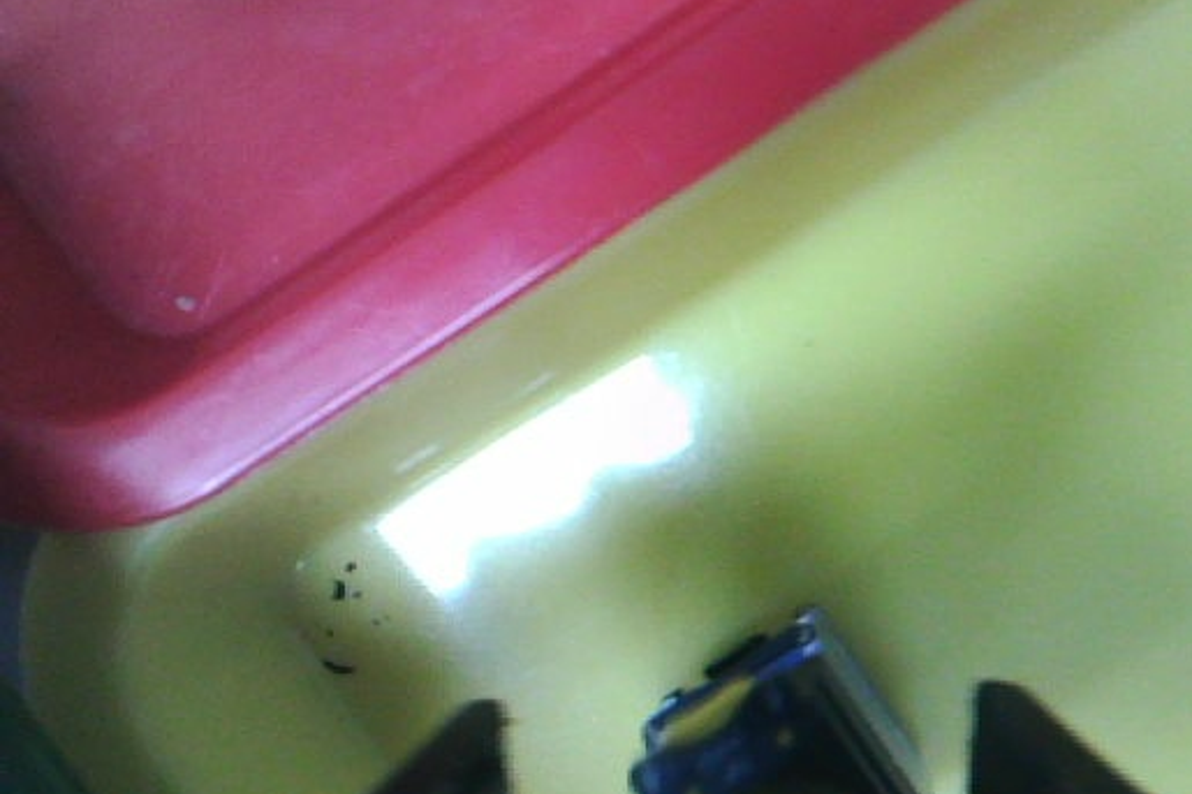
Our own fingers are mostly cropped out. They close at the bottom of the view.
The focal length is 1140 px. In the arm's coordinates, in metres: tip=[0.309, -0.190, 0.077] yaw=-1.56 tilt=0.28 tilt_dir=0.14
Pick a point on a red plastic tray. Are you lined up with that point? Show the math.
Red plastic tray: pixel (285, 172)
Going straight down, the gripper lands at: (761, 782)
Error right in the image ~ -0.070 m
Error up in the image ~ 0.073 m
Image right, in the arm's axes = (cos(yaw), sin(yaw)) = (cos(-1.56), sin(-1.56)) = (0.011, -1.000)
Image up, in the arm's axes = (-sin(yaw), cos(yaw)) = (1.000, 0.011)
Move = error right * image right + error up * image up = -0.070 * (0.011, -1.000) + 0.073 * (1.000, 0.011) = (0.072, 0.071) m
Goal = tip + move = (0.309, -0.190) + (0.072, 0.071) = (0.381, -0.119) m
Distance to move = sqrt(0.072**2 + 0.071**2) = 0.101 m
Lined up (within 0.02 m)? 0.101 >= 0.02, so no
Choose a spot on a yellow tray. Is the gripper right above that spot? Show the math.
Yellow tray: pixel (1061, 362)
Going straight down, the gripper lands at: (761, 782)
Error right in the image ~ 0.044 m
Error up in the image ~ 0.043 m
Image right, in the arm's axes = (cos(yaw), sin(yaw)) = (cos(-1.56), sin(-1.56)) = (0.011, -1.000)
Image up, in the arm's axes = (-sin(yaw), cos(yaw)) = (1.000, 0.011)
Move = error right * image right + error up * image up = 0.044 * (0.011, -1.000) + 0.043 * (1.000, 0.011) = (0.043, -0.044) m
Goal = tip + move = (0.309, -0.190) + (0.043, -0.044) = (0.352, -0.234) m
Distance to move = sqrt(0.043**2 + (-0.044)**2) = 0.062 m
Lined up (within 0.02 m)? 0.062 >= 0.02, so no
